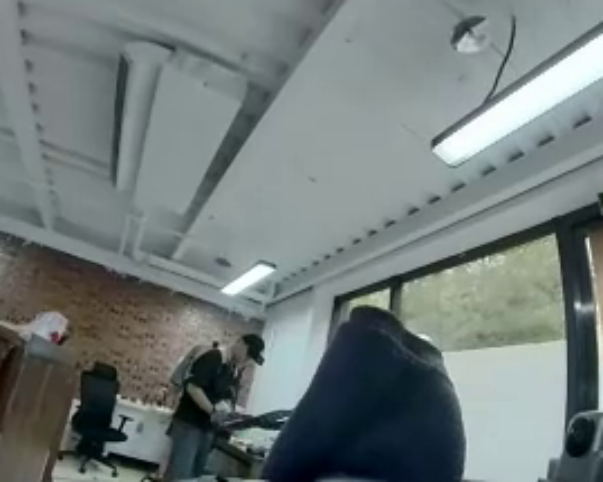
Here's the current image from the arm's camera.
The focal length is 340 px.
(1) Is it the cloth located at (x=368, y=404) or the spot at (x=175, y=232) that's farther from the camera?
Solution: spot at (x=175, y=232)
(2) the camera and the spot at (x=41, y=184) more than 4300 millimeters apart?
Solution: no
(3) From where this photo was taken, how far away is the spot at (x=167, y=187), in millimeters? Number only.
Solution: 2637
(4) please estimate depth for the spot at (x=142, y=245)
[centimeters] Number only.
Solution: 410.2
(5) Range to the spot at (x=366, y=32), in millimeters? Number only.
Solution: 1782
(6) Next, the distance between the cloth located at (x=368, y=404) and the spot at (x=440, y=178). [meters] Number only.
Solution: 2.797
